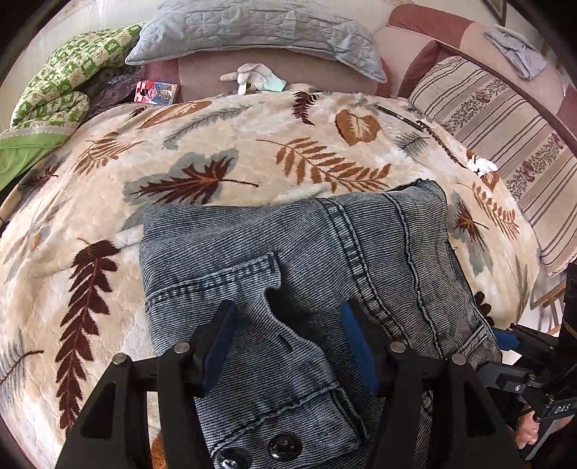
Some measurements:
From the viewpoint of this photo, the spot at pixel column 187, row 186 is 217 millimeters away.
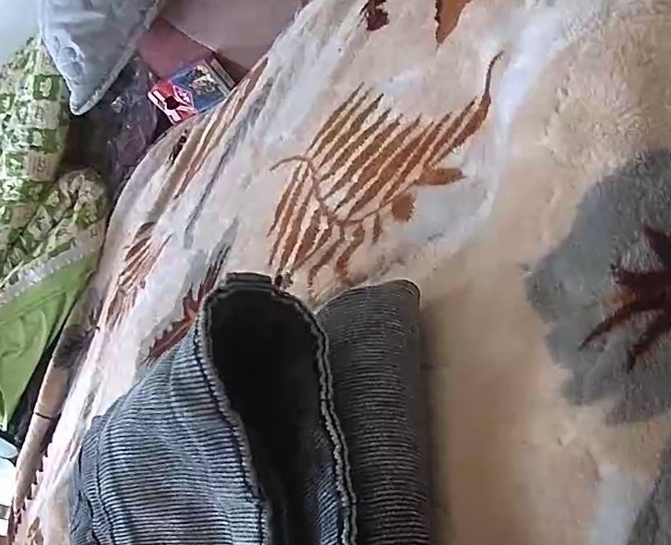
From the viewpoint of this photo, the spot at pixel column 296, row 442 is 141 millimeters away.
